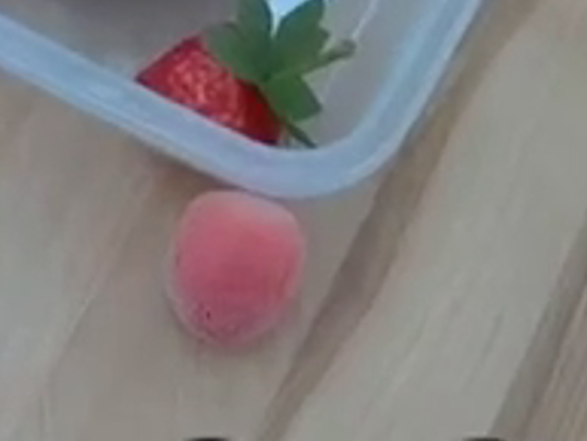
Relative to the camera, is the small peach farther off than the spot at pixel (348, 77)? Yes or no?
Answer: No
